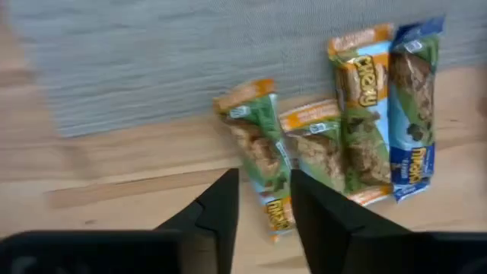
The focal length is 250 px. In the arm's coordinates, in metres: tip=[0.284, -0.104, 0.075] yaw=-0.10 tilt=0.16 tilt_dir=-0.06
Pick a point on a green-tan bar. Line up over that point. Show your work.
Green-tan bar: at (263, 155)
Going straight down, the gripper lands at: (246, 138)
Gap right in the picture ≈ 0.011 m
Gap up in the picture ≈ -0.012 m
Picture right, in the arm's axes = (cos(yaw), sin(yaw)) = (cos(-0.10), sin(-0.10)) = (0.995, -0.100)
Picture up, in the arm's axes = (-sin(yaw), cos(yaw)) = (0.100, 0.995)
Move = gap right * picture right + gap up * picture up = 0.011 * (0.995, -0.100) + (-0.012) * (0.100, 0.995) = (0.010, -0.013) m
Target = tip + move = (0.284, -0.104) + (0.010, -0.013) = (0.294, -0.117) m
Distance to move = sqrt(0.010^2 + (-0.013)^2) = 0.016 m
Already lined up (within 0.02 m)? 0.016 < 0.02, so yes
